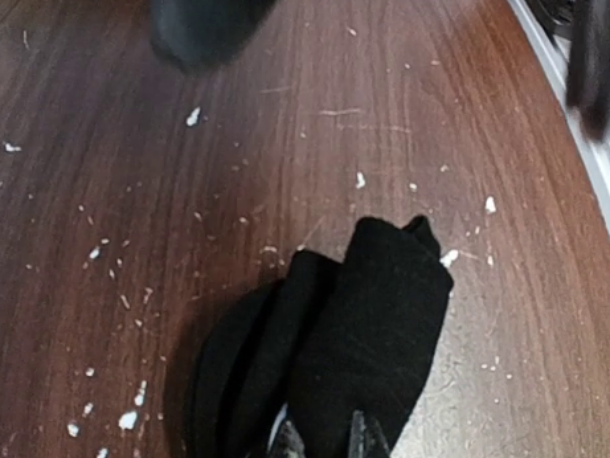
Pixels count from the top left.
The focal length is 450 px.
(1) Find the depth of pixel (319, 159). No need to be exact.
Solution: approximately 16cm
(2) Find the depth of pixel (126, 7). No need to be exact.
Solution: approximately 18cm
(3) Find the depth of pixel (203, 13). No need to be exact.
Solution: approximately 8cm
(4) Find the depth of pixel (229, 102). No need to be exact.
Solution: approximately 16cm
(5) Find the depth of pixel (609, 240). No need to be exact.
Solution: approximately 17cm
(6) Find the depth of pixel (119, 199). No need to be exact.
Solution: approximately 13cm
